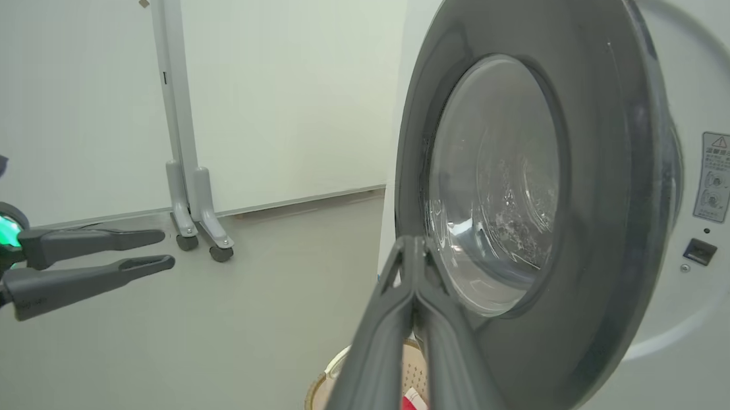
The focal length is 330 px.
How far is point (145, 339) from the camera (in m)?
0.659
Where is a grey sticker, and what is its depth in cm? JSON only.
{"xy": [718, 176], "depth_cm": 27.5}
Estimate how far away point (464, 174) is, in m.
0.515
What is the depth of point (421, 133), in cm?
53.1
